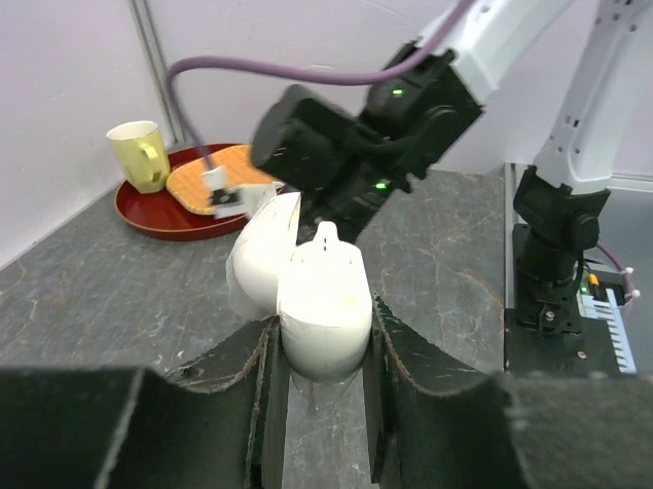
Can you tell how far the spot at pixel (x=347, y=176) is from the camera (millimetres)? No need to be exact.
~318 mm
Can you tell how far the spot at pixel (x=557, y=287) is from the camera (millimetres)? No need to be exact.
~490 mm
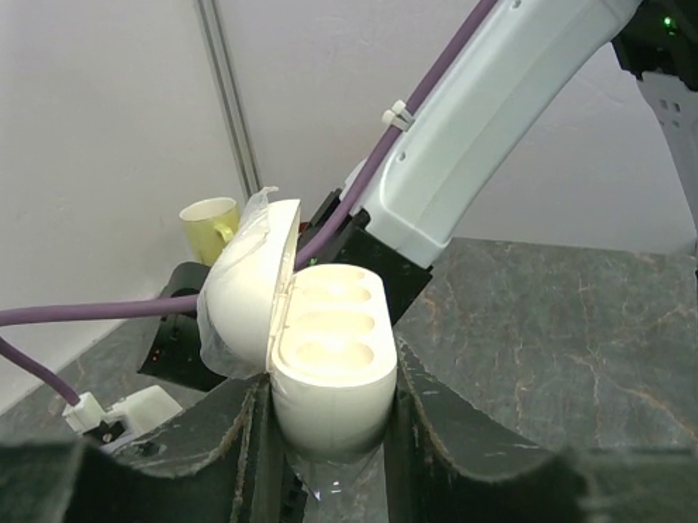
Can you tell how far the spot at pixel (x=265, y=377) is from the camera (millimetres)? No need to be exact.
~110 mm
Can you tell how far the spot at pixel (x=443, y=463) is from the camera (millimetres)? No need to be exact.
~67 mm
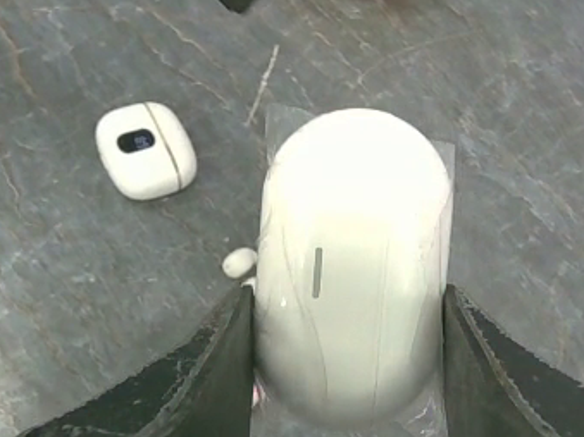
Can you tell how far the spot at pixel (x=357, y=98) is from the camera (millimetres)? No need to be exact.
~432 mm
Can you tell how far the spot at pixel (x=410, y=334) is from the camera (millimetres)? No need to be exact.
~131 mm
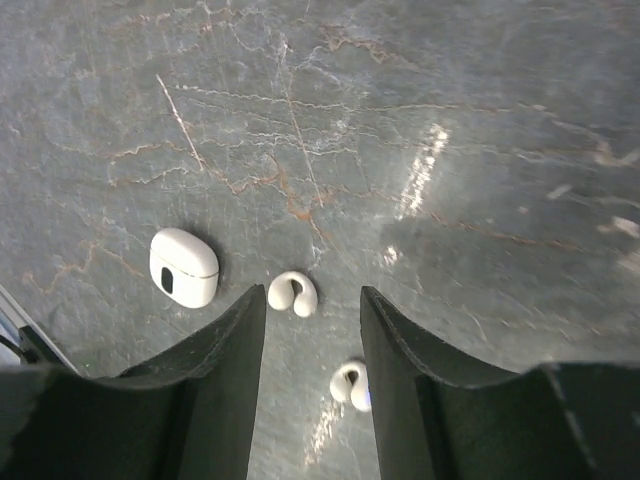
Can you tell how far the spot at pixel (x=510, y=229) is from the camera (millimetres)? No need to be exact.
~151 mm
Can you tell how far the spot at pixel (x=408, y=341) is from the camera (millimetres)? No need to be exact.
~92 mm
